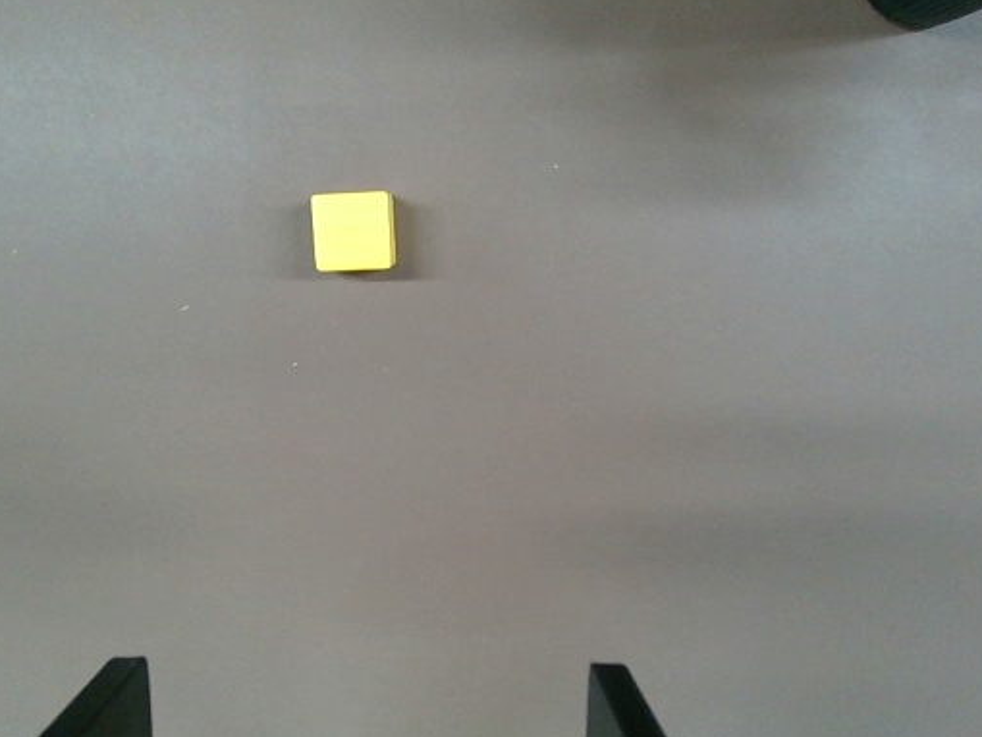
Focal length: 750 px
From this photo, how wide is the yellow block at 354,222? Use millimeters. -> ~50 millimeters.
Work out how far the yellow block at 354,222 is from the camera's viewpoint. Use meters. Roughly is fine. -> ~0.48 meters.
